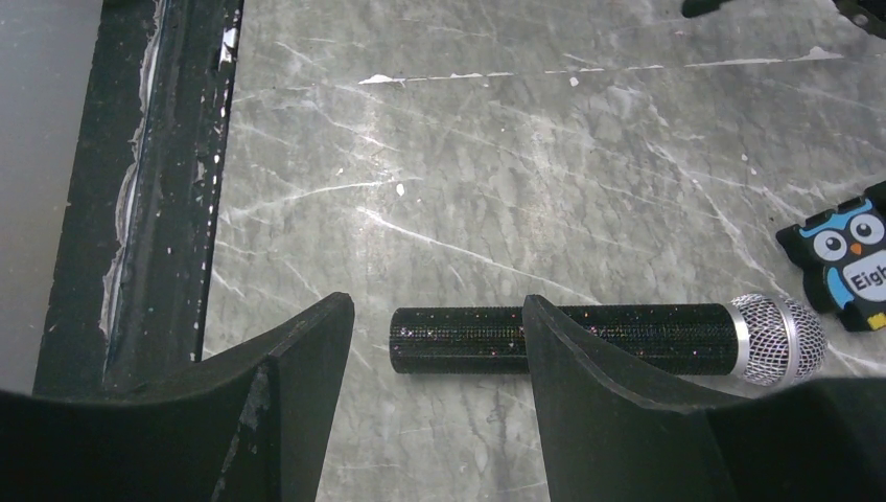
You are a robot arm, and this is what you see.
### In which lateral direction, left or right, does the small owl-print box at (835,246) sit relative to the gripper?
From the hand's current position, the small owl-print box at (835,246) is to the right.

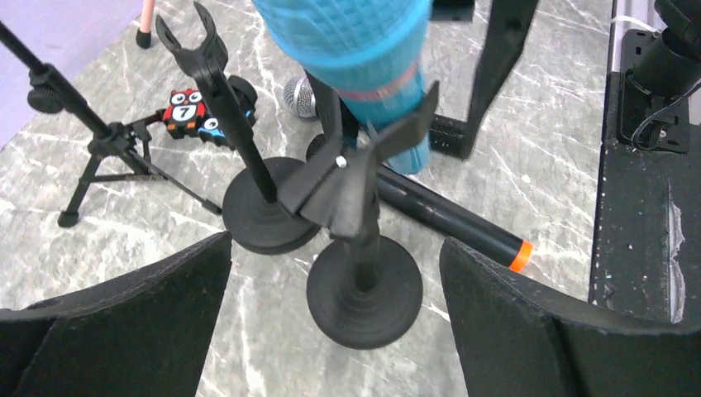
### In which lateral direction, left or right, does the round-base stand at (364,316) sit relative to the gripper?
From the hand's current position, the round-base stand at (364,316) is to the right.

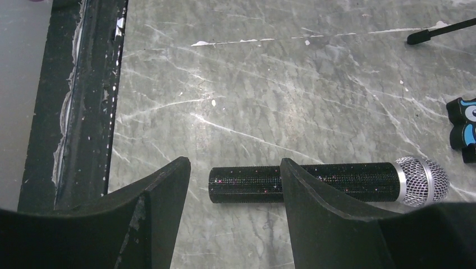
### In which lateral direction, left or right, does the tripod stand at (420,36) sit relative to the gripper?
From the hand's current position, the tripod stand at (420,36) is to the right.

